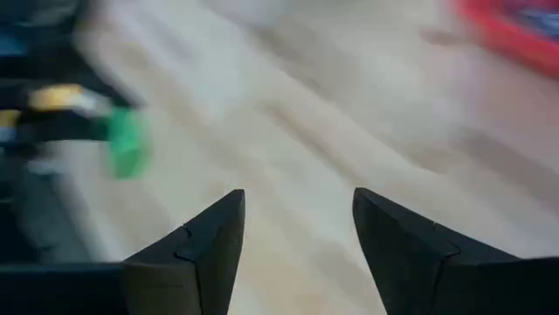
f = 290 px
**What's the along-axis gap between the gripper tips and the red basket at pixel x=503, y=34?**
0.091 metres.

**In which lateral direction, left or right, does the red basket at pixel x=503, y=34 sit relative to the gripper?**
Right.

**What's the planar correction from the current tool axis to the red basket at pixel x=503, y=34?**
0.126 metres right, 0.065 metres up.

